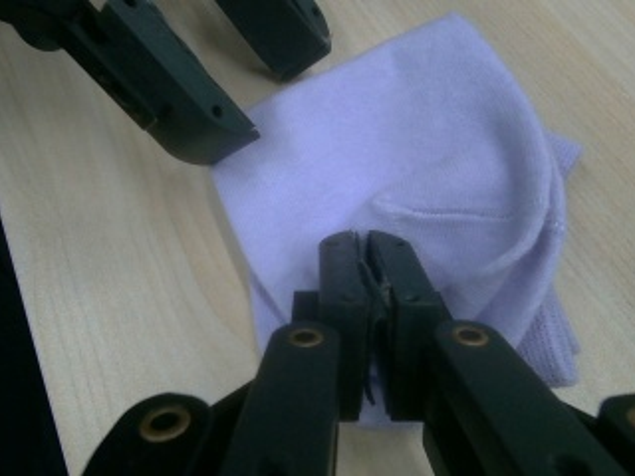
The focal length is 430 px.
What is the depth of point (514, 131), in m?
0.096
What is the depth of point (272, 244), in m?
0.105
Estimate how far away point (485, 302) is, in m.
0.092
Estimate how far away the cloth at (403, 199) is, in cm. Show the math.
True size: about 8.2 cm
Endpoints: (221, 198), (564, 201)
Size in pixels = sqrt((564 - 221)^2 + (201 - 198)^2) = 343 px
Depth = focal length * true size / size in pixels = 430 * 8.2 / 343 = 10.3 cm
